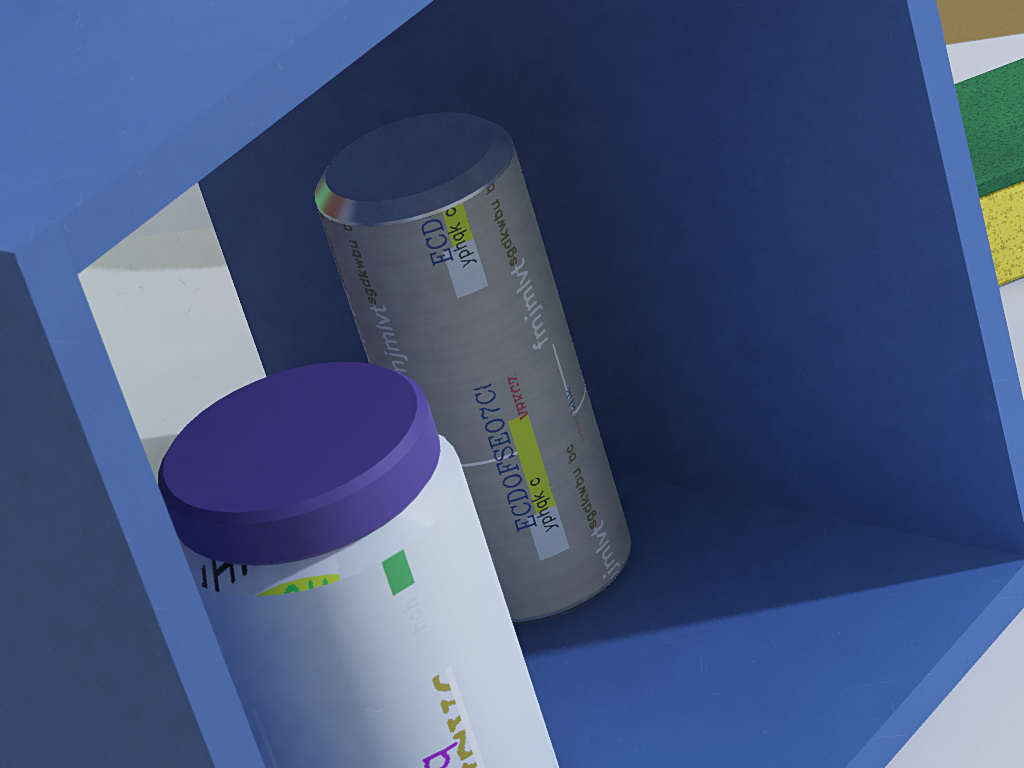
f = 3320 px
The distance from the camera to the jar @ (350, 577) is 75.3 cm.
For the spot at pixel (404, 454) versus the spot at pixel (162, 648), the deeper object is the spot at pixel (404, 454).
The camera is separated from the can @ (480, 345) by 85.0 cm.
The camera's distance to the spot at pixel (418, 662) comes out to 76.9 cm.
Checking the spot at pixel (942, 688) against the spot at pixel (83, 392), the one with less depth is the spot at pixel (83, 392).
